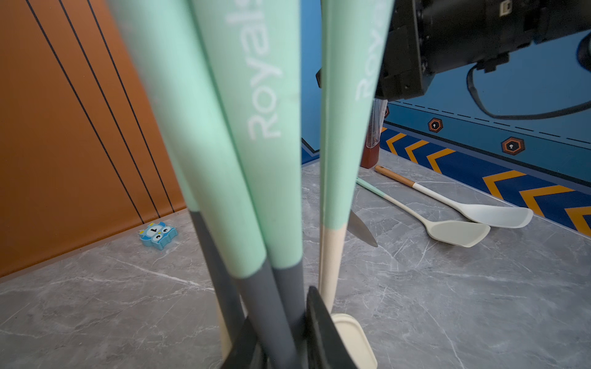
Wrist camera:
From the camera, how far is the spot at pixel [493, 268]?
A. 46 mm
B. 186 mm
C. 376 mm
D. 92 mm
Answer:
C. 376 mm
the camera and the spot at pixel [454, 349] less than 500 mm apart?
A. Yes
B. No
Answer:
A. Yes
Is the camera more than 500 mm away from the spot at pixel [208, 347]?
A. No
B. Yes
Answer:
A. No
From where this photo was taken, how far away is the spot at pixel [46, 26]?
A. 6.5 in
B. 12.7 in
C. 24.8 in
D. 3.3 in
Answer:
B. 12.7 in
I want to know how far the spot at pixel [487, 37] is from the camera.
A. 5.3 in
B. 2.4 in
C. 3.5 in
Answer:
A. 5.3 in
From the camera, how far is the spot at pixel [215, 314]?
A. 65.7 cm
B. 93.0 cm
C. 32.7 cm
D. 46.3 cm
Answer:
C. 32.7 cm
